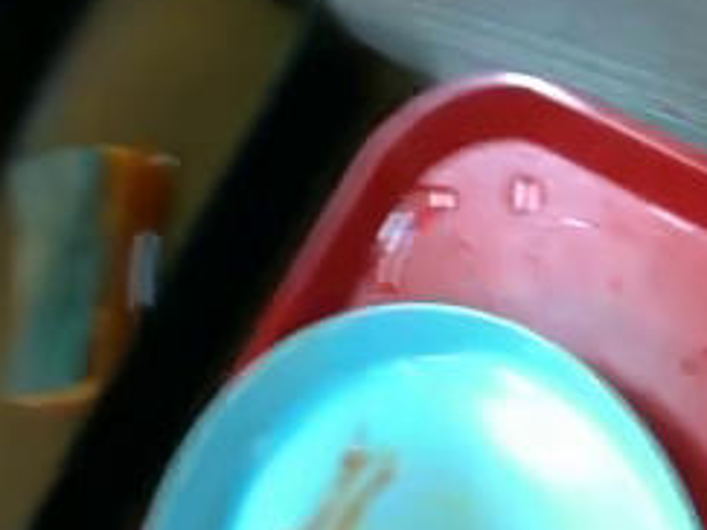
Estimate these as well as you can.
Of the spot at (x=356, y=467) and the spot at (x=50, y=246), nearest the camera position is the spot at (x=356, y=467).
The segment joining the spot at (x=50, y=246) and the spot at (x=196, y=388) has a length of 3.0in.
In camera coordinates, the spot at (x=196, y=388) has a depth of 12.5in.
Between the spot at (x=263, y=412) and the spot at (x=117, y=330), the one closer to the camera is the spot at (x=263, y=412).
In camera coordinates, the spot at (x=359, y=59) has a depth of 12.2in.
